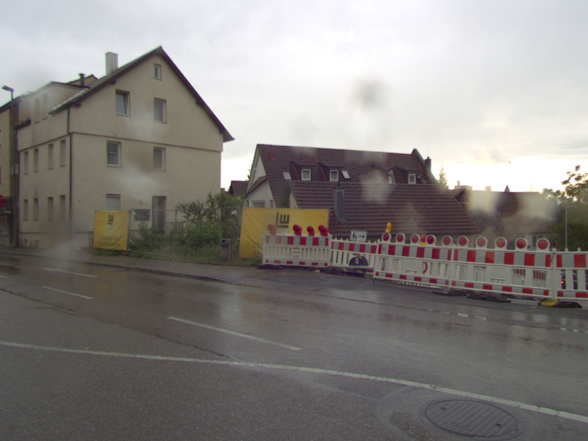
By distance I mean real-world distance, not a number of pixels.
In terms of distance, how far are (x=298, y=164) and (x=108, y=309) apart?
74.2 ft

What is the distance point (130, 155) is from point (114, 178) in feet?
5.37

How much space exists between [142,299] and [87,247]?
4.25m

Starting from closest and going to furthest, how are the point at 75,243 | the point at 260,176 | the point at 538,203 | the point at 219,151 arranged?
1. the point at 75,243
2. the point at 219,151
3. the point at 260,176
4. the point at 538,203

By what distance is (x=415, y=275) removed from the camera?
12.2m

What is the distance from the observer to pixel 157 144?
90.3 feet

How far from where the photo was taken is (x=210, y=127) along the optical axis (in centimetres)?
3030

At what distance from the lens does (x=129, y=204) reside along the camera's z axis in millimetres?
26346

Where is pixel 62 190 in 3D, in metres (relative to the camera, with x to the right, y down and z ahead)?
(-12.55, -1.60, 25.25)

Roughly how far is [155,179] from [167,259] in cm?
1043

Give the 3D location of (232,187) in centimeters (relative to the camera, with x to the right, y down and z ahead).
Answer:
(-1055, -562, 7867)

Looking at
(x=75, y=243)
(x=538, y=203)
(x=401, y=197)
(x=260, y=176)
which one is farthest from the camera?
(x=538, y=203)

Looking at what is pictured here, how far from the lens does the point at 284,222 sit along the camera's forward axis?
15.3 meters

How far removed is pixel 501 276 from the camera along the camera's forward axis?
12.5 metres

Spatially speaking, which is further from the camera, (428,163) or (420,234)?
(428,163)

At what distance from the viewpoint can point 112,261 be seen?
1948 centimetres

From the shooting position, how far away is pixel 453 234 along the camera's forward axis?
2581cm

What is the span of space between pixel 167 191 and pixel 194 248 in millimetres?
9887

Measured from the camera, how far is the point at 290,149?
4395cm

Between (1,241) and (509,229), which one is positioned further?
(509,229)

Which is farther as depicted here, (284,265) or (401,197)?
(401,197)

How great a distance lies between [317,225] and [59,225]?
687 inches

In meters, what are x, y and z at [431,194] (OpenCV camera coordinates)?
(8.89, -1.61, 28.49)
